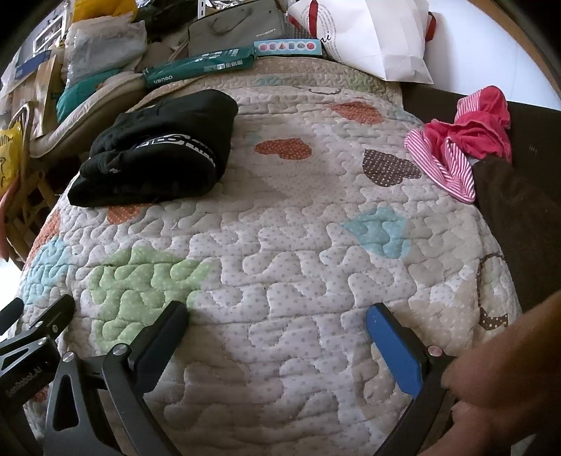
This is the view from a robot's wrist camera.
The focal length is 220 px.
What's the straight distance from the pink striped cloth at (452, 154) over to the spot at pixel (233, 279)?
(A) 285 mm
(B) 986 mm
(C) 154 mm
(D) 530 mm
A
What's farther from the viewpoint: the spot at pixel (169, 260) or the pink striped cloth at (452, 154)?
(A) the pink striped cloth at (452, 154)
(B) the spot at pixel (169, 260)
A
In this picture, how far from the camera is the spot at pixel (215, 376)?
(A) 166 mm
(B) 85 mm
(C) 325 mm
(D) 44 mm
B
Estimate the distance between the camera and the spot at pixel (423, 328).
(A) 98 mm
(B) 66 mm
A
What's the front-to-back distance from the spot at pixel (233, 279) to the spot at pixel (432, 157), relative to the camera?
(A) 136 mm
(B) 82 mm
B
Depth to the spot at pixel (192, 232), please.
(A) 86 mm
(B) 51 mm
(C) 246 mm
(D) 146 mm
D
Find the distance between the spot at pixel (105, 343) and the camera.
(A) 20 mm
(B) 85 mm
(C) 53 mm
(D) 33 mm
B
